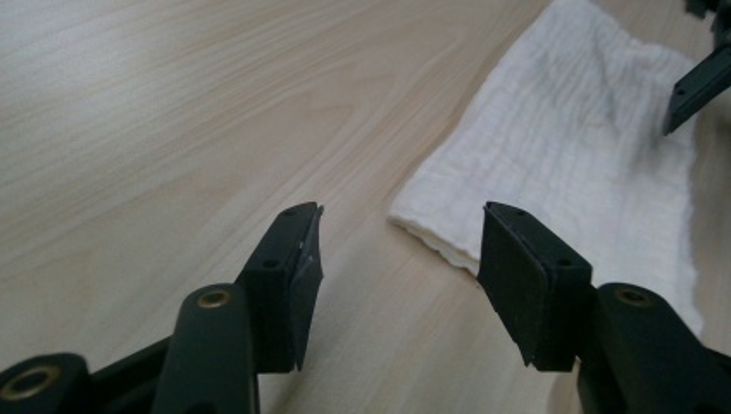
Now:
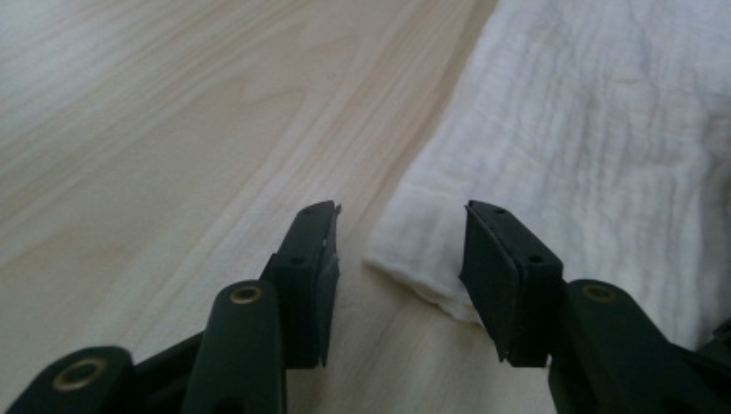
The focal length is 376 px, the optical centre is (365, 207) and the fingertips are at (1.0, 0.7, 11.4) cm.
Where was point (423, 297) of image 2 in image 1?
[428, 244]
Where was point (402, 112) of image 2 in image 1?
[422, 126]
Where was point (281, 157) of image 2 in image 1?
[334, 149]
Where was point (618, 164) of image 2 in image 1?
[582, 179]
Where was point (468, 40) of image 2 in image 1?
[475, 86]
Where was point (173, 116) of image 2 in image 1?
[261, 113]
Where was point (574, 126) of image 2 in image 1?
[551, 148]
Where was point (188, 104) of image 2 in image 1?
[272, 106]
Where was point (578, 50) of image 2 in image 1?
[559, 99]
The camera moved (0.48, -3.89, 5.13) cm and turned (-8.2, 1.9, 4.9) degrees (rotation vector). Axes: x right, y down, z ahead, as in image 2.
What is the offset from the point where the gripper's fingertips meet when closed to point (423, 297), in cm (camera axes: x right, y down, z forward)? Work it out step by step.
In image 1: (428, 244)
Lens distortion: small
Corrected for the turn = (428, 244) rotated by (8.2, -1.9, -4.9) degrees = (416, 185)
Shift in y = 185 − 297 = -112 px
Pixels from centre = 185 − 207 = -22 px
Depth = (focal length × move down − pixels from centre × move ahead) / shift = (376 × (-3.89) − (-22) × 5.13) / (-112) = (-1462.64 − (-112.86)) / (-112) = -1349.78 / (-112) = 12.1 cm
Right of the camera = (x − centre x) × depth / focal length = (423 − 365) × 12.1 / 376 = 1.9 cm
Down from the camera = (y − centre y) × depth / focal length = (297 − 207) × 12.1 / 376 = 2.9 cm
Offset = (right, down, depth) − fingertips = (1.9, 2.9, 12.1) − (1.0, 0.7, 11.4) = (0.9, 2.2, 0.7) cm
If I closed now, would that point be between the fingertips? no
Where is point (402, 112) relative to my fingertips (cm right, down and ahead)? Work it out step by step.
In image 1: (422, 126)
Lens distortion: small
Corrected for the turn = (422, 126) rotated by (8.2, -1.9, -4.9) degrees = (402, 64)
Shift in y = 64 − 112 = -48 px
Pixels from centre = 64 − 207 = -143 px
Depth = (focal length × move down − pixels from centre × move ahead) / shift = (376 × (-3.89) − (-143) × 5.13) / (-48) = (-1462.64 − (-733.59)) / (-48) = -729.05 / (-48) = 15.2 cm
Right of the camera = (x − centre x) × depth / focal length = (402 − 365) × 15.2 / 376 = 1.5 cm
Down from the camera = (y − centre y) × depth / focal length = (112 − 207) × 15.2 / 376 = -3.8 cm
Offset = (right, down, depth) − fingertips = (1.5, -3.8, 15.2) − (1.0, 0.7, 11.4) = (0.5, -4.5, 3.8) cm
If I closed now, would that point be between the fingertips? no
